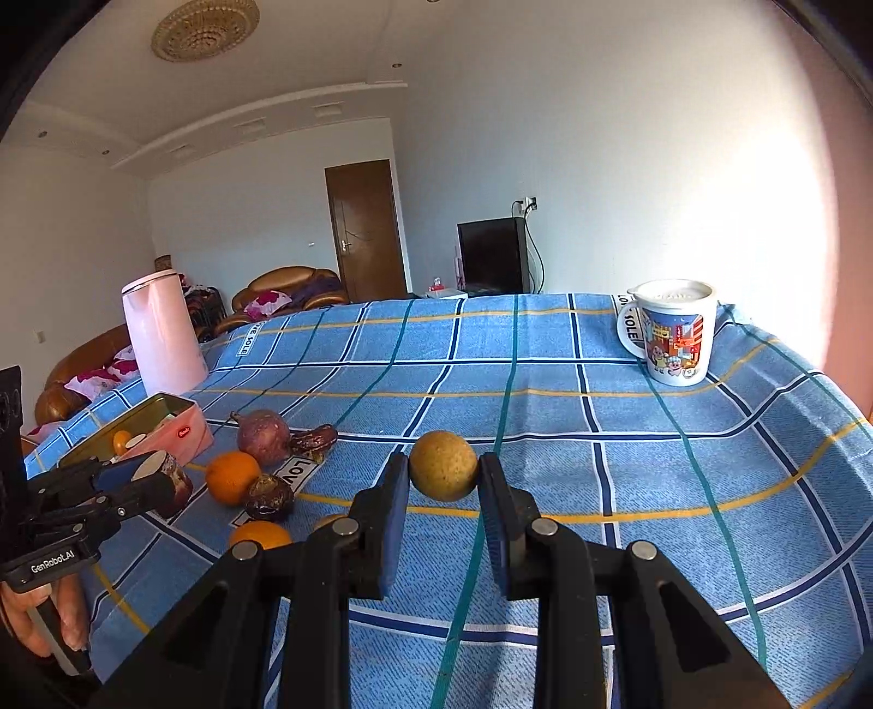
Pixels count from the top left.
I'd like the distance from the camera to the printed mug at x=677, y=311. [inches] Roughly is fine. 10 in
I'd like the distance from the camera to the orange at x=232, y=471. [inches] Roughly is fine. 8 in
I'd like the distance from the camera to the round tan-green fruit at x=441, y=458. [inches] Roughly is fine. 4 in
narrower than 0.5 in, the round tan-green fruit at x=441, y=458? no
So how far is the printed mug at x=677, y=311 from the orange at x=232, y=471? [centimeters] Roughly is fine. 40 cm
